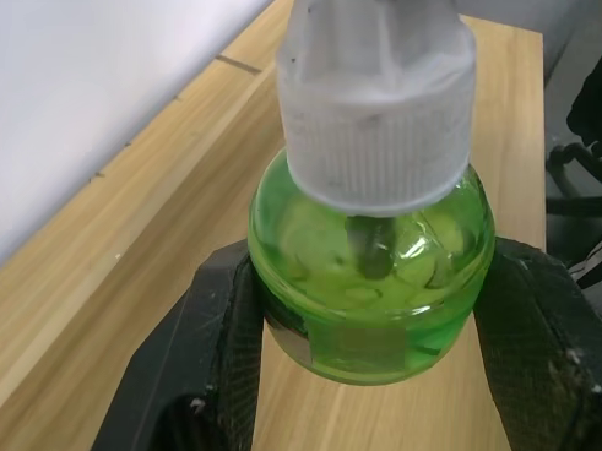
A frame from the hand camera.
What is the distance between the camera and the spot at pixel (34, 272) (metres)?
0.262 m
Please determine how far apart the spot at pixel (309, 218) and the green liquid bottle @ (368, 278) are. Measure in metres.
0.012 m
From the camera, how far is the green liquid bottle @ (368, 278) (metres)?
0.070 m
